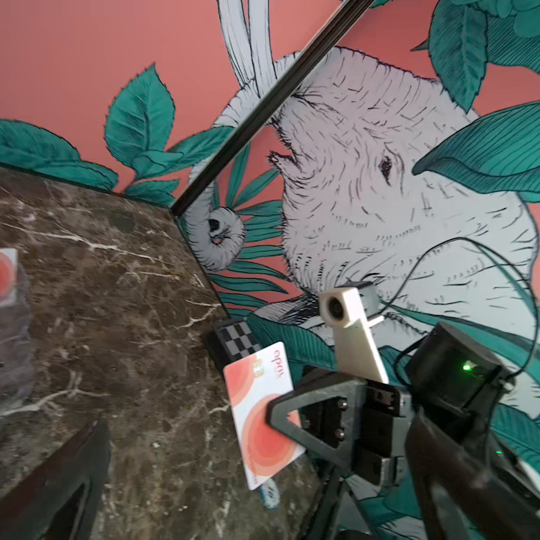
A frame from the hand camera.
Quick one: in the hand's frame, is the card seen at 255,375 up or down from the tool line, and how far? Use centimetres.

For the arm to point straight at the card seen at 255,375, its up/down shift in the gripper's own frame is 8 centimeters down.

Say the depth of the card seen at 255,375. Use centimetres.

The camera is 22 centimeters from the card seen at 255,375.

